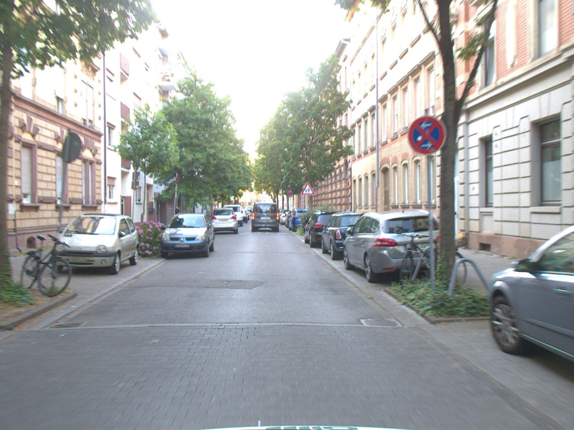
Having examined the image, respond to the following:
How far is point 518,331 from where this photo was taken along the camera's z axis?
6.31 metres

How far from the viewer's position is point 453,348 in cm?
667

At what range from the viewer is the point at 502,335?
6507 mm

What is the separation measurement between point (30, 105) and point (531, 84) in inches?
635

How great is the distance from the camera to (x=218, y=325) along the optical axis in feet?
26.0

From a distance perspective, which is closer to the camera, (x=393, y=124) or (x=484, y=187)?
(x=484, y=187)

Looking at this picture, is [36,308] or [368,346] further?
[36,308]

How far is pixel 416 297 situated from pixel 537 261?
390 cm

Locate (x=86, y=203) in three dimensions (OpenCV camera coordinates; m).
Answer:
(-9.38, -0.51, 27.09)

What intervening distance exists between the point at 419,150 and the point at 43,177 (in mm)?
16689

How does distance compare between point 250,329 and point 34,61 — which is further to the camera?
point 34,61

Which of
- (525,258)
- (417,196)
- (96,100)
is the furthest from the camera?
(96,100)

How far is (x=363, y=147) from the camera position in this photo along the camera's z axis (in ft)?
127

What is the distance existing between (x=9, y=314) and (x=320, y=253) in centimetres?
1285

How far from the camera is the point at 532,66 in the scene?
14.3 metres

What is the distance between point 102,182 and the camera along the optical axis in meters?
29.5

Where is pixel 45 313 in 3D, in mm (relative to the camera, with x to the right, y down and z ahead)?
(-3885, 1504, 9278)

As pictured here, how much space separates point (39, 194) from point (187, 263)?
7381mm

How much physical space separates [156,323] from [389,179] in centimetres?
2402

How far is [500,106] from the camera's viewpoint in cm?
1658

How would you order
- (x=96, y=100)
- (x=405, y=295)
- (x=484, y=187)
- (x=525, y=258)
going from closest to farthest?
(x=525, y=258) → (x=405, y=295) → (x=484, y=187) → (x=96, y=100)

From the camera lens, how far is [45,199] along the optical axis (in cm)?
2137

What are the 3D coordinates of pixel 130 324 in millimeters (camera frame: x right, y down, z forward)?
(-2245, 1495, 8264)
